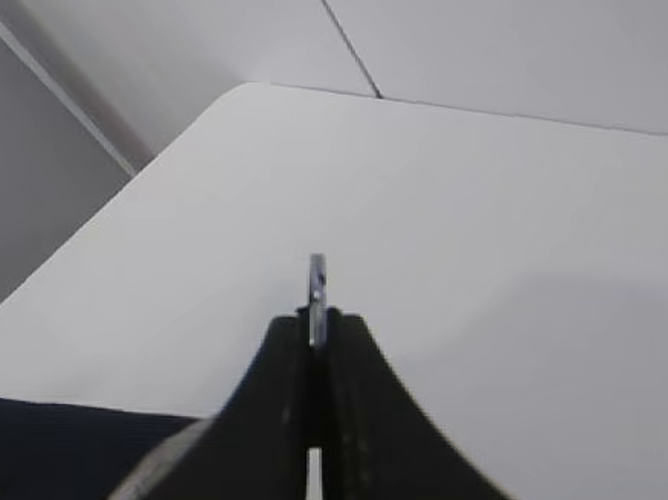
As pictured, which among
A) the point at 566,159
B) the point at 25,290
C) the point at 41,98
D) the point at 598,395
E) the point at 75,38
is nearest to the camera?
the point at 598,395

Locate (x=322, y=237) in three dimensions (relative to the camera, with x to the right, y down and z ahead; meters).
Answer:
(-0.007, -0.008, 0.476)

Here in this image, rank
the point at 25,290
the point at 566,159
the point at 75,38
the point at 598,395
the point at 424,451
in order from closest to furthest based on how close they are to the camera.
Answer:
the point at 424,451 < the point at 598,395 < the point at 566,159 < the point at 25,290 < the point at 75,38

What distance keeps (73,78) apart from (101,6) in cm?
32.3

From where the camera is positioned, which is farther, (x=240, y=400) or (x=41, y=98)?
(x=41, y=98)

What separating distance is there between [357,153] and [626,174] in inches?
7.62

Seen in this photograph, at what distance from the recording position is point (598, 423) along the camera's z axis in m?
0.301

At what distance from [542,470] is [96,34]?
71.3 centimetres

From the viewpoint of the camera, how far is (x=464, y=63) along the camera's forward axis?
443 millimetres

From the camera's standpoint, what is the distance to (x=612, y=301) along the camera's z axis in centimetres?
33.4

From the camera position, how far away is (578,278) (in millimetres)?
351

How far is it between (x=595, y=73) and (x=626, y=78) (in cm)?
1.6

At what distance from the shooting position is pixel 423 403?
35.2 centimetres

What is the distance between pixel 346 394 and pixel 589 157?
34.0 cm

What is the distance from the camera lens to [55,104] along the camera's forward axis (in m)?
1.095

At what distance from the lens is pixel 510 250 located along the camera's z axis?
0.384 metres

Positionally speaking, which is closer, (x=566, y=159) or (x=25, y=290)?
(x=566, y=159)

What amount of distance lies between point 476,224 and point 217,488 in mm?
350

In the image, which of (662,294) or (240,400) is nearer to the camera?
(240,400)

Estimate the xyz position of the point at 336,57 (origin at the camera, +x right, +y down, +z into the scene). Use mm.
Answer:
(2, -140, 536)

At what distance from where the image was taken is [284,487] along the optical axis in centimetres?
7.3

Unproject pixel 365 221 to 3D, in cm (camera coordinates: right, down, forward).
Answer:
(1.9, -1.8, 46.3)

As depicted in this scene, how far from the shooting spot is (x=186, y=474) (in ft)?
0.248
